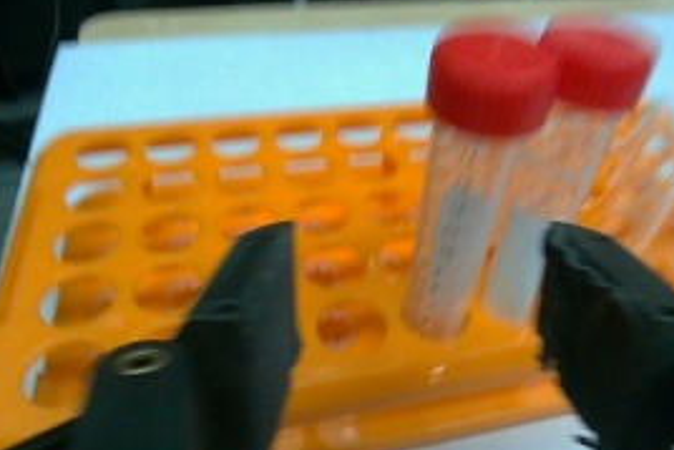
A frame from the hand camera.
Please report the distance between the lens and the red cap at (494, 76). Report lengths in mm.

89mm

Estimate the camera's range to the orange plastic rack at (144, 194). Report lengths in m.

0.176m

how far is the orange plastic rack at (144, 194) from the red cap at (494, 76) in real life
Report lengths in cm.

12.8cm

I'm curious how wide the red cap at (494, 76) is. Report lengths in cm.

2.1cm

